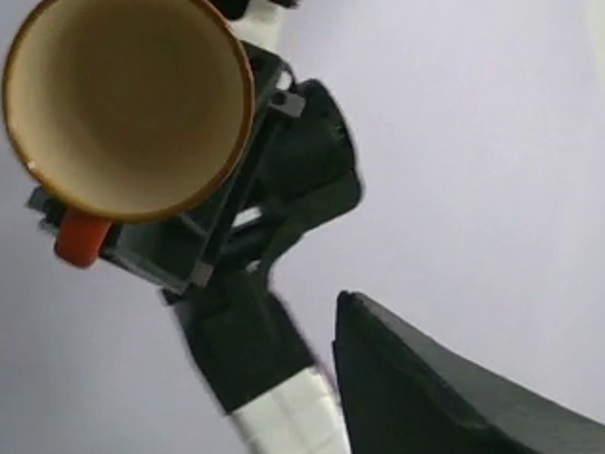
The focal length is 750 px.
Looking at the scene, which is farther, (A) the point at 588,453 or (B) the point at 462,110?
(B) the point at 462,110

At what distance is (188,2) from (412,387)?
11.5 centimetres

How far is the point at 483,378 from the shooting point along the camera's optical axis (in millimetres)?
103

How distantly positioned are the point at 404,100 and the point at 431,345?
0.705 m

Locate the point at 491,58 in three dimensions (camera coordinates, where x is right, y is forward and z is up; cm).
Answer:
(19.5, 82.5, 17.8)

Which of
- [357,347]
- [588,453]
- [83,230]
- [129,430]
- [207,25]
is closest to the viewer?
[588,453]

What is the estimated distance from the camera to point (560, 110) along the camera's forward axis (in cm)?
86.0

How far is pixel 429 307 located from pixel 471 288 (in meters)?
0.053

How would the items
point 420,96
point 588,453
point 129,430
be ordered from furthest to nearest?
point 420,96
point 129,430
point 588,453

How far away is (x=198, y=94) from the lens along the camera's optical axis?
0.611 feet

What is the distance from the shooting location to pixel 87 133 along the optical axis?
18.5 centimetres

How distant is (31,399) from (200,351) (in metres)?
0.389

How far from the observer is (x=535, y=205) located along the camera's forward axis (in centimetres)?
86.7

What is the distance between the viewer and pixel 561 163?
870mm

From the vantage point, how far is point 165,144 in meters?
0.189

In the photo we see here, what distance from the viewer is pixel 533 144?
0.855 m

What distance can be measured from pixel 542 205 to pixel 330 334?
27.4 cm

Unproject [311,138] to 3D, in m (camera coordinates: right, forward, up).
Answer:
(0.003, 0.377, 0.044)

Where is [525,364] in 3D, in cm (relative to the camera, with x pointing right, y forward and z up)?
(24.4, 88.7, -15.3)

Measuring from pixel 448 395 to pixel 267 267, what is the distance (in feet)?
0.982

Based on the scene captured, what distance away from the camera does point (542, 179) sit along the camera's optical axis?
0.865 m

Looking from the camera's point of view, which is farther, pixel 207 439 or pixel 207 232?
pixel 207 439

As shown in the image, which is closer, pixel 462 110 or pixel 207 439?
pixel 207 439
